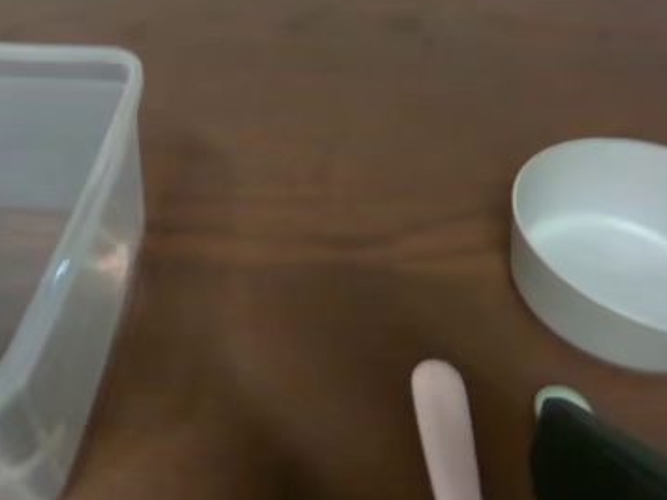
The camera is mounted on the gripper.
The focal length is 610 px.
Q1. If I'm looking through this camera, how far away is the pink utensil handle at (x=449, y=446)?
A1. approx. 10.1 inches

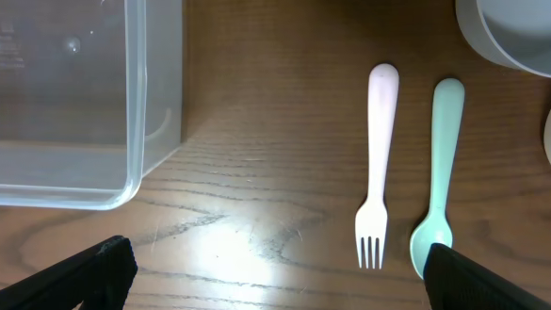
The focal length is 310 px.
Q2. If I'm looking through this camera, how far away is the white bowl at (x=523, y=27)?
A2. approx. 8.6 inches

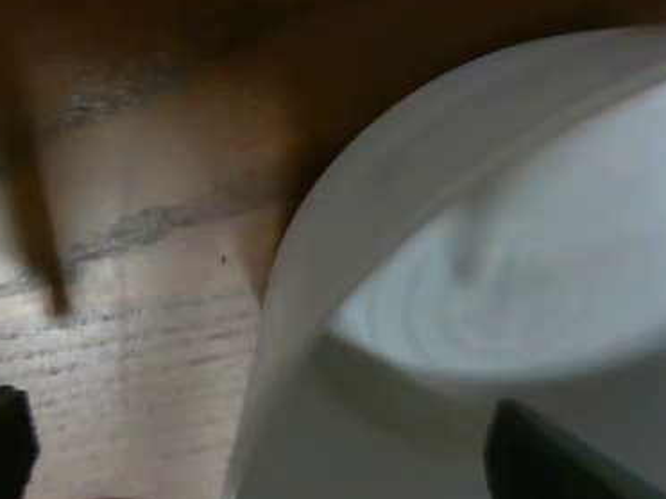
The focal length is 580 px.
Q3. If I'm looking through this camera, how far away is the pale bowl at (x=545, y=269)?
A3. approx. 4.9 inches

